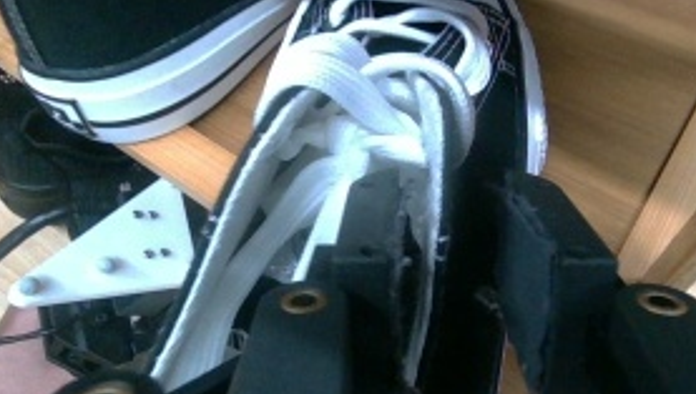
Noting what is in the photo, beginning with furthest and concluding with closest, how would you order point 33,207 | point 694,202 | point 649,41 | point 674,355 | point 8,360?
point 33,207 > point 8,360 > point 649,41 > point 694,202 > point 674,355

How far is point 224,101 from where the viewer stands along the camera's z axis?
8.68 inches

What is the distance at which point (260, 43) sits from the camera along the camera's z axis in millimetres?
215

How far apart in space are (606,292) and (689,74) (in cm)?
17.9

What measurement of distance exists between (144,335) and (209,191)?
119 mm

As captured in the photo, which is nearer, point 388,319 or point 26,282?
point 388,319

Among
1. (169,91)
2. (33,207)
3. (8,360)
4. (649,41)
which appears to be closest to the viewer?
(169,91)

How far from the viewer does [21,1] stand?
0.547ft

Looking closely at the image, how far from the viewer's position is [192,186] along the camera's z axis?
19.5cm

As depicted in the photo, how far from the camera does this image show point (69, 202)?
334 millimetres

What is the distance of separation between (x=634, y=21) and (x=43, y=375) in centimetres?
33.3

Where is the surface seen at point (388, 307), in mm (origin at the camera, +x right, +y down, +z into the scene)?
(6, 15, 77)

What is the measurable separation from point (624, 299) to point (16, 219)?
464 millimetres

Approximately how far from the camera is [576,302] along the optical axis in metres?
0.07

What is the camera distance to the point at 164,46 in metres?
0.19

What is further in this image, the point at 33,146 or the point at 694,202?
the point at 33,146

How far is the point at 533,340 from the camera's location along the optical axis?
8.0cm

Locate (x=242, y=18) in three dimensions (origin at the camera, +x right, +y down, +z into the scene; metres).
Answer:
(-0.038, -0.066, 0.204)

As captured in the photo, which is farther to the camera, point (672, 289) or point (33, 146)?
point (33, 146)

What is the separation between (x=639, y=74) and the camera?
20.9cm

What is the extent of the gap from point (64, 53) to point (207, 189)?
0.06 m

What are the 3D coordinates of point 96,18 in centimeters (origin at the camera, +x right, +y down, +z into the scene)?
(-7.7, -5.5, 17.4)

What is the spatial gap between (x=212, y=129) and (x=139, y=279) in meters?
0.07
